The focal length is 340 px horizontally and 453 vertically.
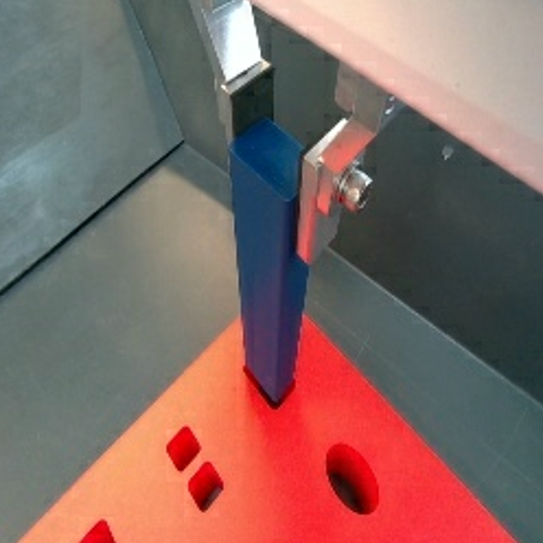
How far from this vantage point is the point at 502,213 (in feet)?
0.847

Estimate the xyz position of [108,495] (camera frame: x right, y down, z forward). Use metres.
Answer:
(-0.104, 0.108, 0.215)

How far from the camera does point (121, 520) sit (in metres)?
0.208

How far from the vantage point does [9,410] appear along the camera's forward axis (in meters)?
0.294

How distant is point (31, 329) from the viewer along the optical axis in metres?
0.333

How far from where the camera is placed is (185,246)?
1.255ft

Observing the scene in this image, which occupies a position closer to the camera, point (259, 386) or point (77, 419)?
point (259, 386)

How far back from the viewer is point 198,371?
0.839 feet

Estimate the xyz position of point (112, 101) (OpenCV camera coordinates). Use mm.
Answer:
(-200, -161, 424)

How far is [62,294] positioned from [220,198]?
0.191m

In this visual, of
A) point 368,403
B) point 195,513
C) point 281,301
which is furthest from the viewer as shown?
point 368,403

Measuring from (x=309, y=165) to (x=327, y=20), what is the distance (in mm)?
37

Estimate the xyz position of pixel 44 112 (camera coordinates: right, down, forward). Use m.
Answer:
(-0.261, -0.137, 0.385)

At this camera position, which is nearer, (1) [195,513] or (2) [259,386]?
(1) [195,513]

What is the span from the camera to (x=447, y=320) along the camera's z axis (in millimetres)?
320

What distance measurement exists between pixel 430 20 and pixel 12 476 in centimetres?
35.2

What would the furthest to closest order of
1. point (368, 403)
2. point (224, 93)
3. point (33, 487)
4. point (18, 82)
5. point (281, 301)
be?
point (18, 82)
point (33, 487)
point (368, 403)
point (281, 301)
point (224, 93)

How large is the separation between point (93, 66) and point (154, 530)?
1.322ft

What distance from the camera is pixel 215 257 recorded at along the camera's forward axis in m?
0.374

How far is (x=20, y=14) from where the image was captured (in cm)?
38.1

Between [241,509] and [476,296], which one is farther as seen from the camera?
[476,296]

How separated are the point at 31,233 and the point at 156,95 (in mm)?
201

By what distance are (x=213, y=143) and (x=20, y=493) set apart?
0.329m
